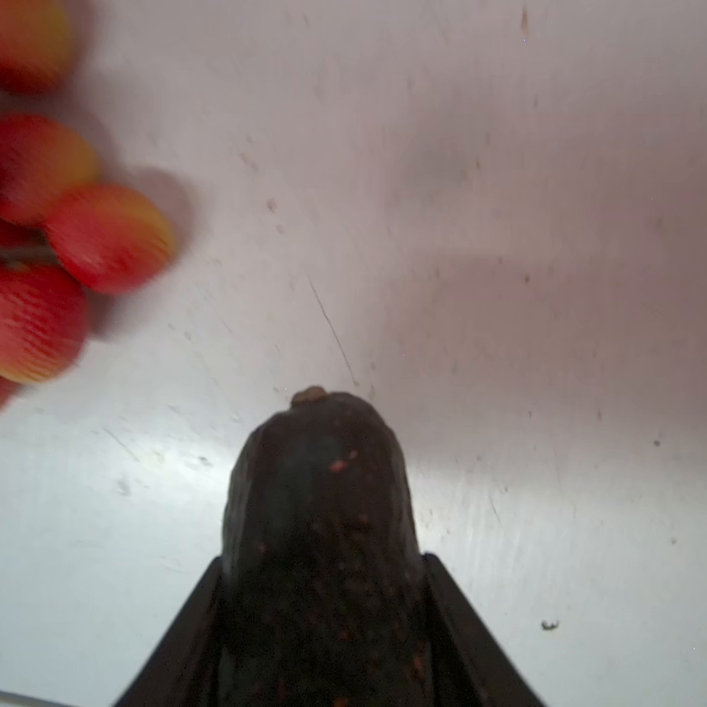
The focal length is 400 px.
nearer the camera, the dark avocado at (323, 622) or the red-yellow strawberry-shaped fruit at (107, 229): the dark avocado
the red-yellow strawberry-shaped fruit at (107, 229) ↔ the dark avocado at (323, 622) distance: 5 in
